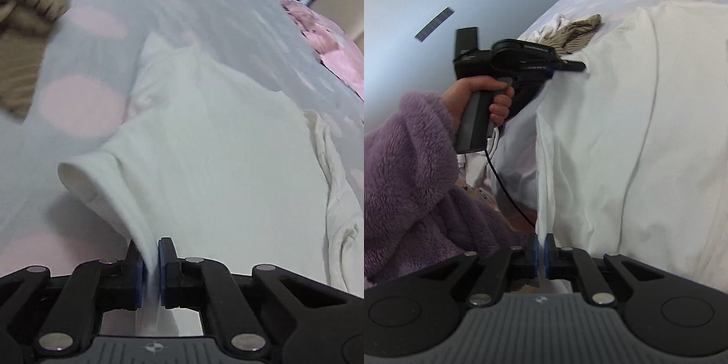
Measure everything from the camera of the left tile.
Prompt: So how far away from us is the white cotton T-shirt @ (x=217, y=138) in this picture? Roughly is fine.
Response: 0.32 metres, roughly.

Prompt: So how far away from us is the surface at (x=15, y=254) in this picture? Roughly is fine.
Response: 0.16 metres, roughly.

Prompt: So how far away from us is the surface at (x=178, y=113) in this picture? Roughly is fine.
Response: 0.30 metres, roughly.

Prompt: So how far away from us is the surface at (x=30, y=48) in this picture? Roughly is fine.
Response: 0.24 metres, roughly.

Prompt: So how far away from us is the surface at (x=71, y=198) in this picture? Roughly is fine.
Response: 0.20 metres, roughly.

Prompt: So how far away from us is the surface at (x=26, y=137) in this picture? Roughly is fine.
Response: 0.20 metres, roughly.

